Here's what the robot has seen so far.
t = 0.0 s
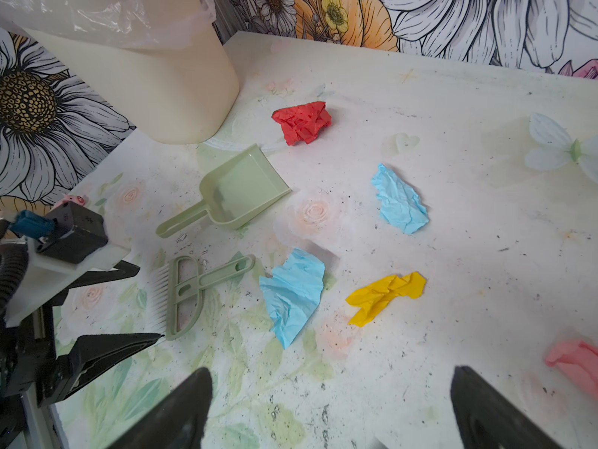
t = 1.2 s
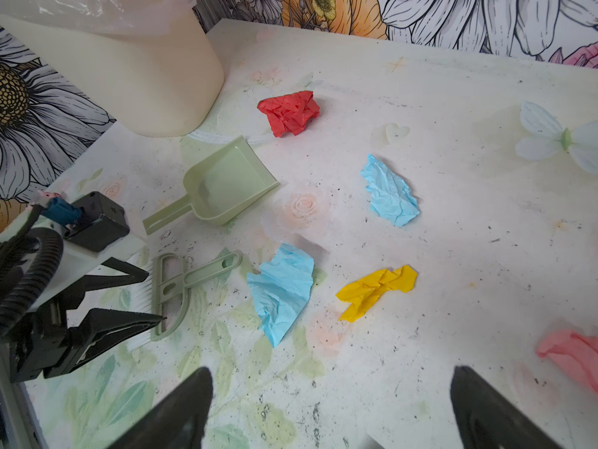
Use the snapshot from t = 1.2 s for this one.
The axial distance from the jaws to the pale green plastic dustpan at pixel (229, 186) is 31 centimeters.
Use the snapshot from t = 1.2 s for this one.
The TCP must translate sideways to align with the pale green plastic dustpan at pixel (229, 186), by 15 centimeters left.
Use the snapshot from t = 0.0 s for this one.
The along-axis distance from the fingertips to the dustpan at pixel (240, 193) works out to 32 centimeters.
